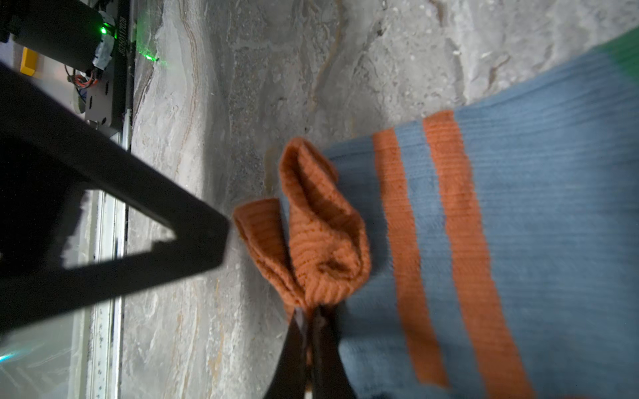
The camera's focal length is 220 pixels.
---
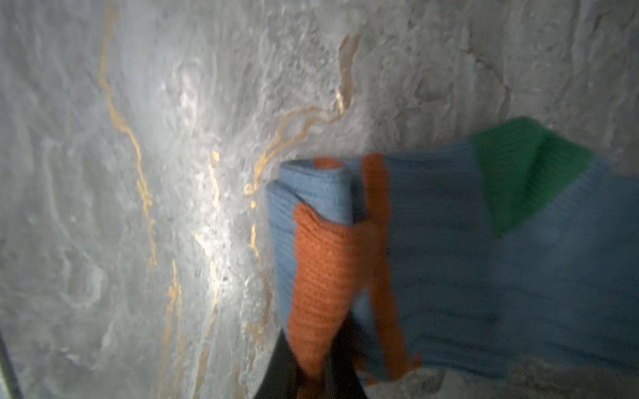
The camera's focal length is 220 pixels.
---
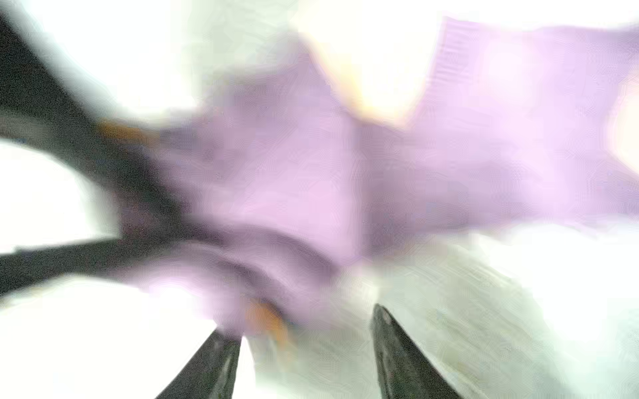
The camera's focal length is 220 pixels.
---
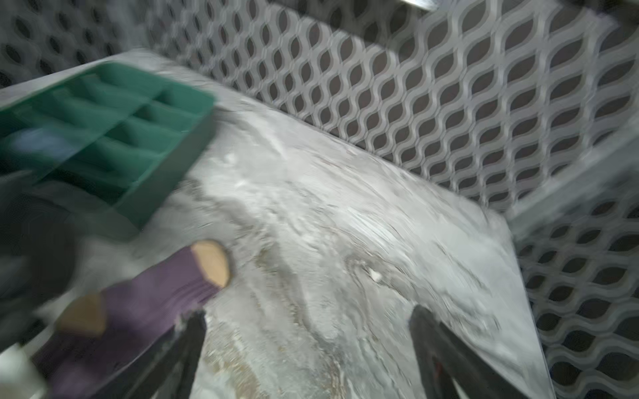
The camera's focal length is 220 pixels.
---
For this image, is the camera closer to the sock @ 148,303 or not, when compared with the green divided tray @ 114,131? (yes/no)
Yes
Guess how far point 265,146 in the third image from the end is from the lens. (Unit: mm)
94 millimeters
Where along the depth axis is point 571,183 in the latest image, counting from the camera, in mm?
486 millimeters
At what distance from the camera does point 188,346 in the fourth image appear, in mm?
81 millimeters
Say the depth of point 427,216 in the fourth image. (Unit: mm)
496 millimeters
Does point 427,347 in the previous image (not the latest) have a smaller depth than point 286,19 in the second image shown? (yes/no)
No
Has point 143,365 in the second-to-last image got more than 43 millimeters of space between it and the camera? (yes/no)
Yes
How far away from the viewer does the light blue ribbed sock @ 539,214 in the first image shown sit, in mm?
67 millimeters
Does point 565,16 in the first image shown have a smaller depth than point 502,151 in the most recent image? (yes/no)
Yes
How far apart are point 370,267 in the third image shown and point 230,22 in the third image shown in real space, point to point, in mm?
126 millimeters
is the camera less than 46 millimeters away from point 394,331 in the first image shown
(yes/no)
No
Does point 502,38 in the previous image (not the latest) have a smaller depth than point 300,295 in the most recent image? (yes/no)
Yes
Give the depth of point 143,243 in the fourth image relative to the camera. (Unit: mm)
329 millimeters
